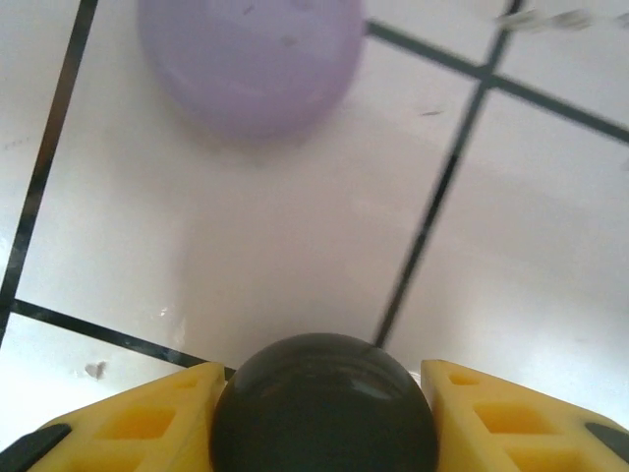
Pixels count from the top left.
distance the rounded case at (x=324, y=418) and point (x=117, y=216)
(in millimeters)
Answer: about 72 mm
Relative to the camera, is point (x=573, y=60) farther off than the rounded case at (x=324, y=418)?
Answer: yes
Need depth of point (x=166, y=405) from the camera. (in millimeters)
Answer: about 71 mm
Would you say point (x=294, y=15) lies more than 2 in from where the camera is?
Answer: yes
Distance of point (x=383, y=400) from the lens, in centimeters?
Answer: about 7.8 cm
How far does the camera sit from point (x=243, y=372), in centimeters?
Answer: about 8.5 cm
